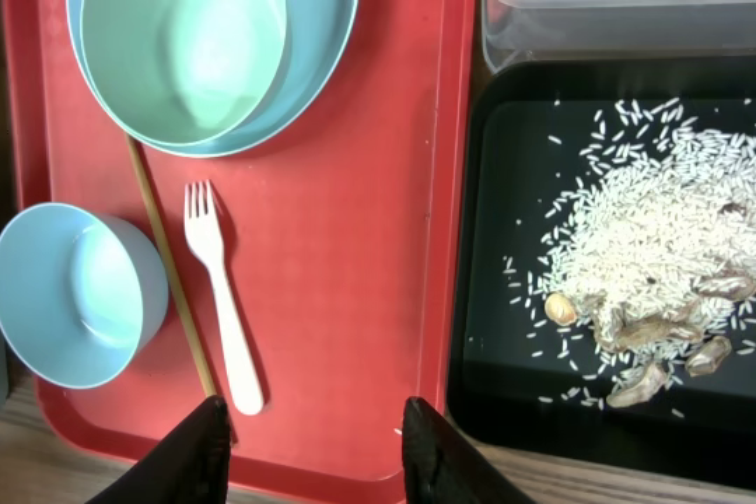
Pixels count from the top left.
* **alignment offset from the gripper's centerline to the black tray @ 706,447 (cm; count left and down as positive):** [-20.0, 11.6]
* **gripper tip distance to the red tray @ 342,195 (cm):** 19.0
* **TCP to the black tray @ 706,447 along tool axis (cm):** 9.8
